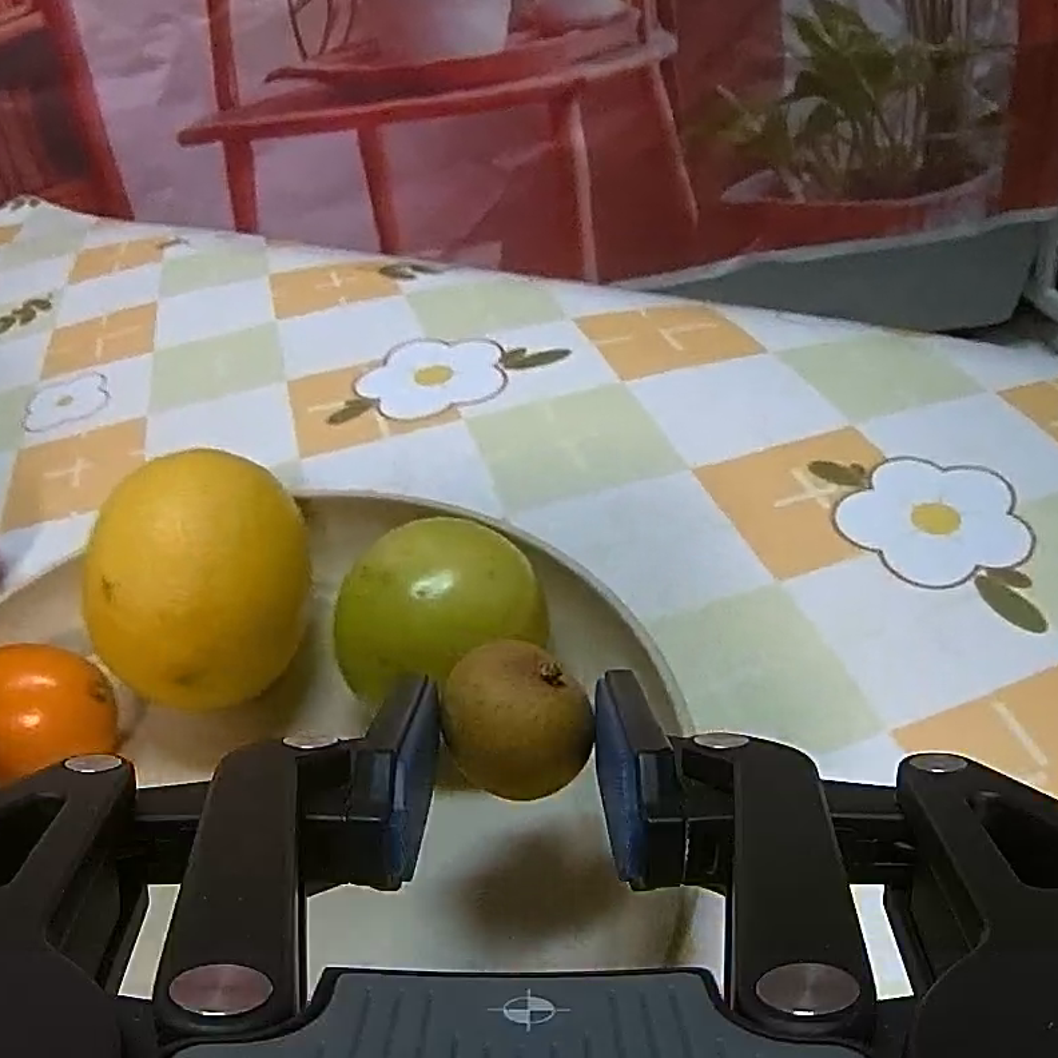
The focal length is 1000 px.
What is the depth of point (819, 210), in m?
1.009
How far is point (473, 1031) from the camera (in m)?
0.054
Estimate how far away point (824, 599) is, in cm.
24.0
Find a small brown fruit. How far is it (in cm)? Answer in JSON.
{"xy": [517, 719], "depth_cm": 14.1}
